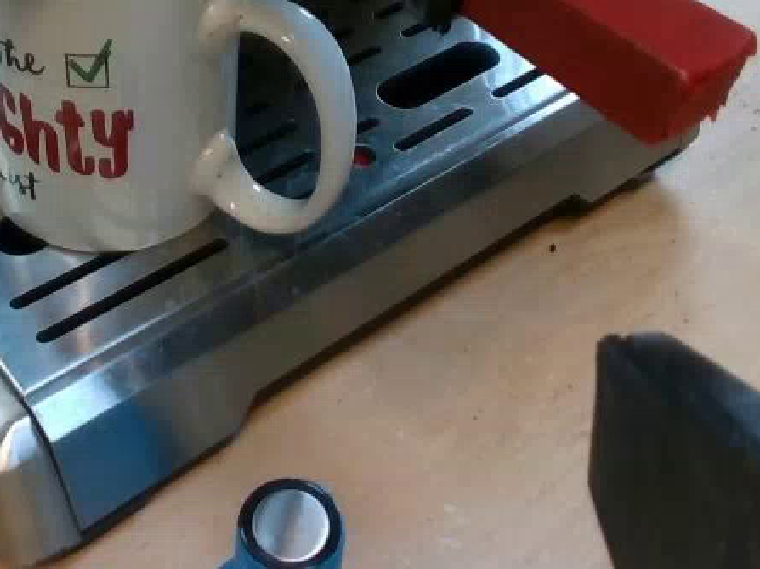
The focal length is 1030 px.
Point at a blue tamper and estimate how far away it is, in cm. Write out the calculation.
Location: (289, 527)
Endpoints: (237, 523), (340, 523)
Apparent size = 340 - 237 = 103 px
True size ≈ 2.4 cm
Distance from the camera = focal length · true size / apparent size = 1030 · 2.4 / 103 = 24.0 cm
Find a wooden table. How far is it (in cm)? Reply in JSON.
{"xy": [499, 349], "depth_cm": 36.3}
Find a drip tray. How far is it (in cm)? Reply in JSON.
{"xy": [192, 340], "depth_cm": 29.5}
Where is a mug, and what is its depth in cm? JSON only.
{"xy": [99, 77], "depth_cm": 26.8}
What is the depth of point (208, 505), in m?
0.316
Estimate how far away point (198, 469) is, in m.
0.325
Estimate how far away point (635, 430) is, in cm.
10.8
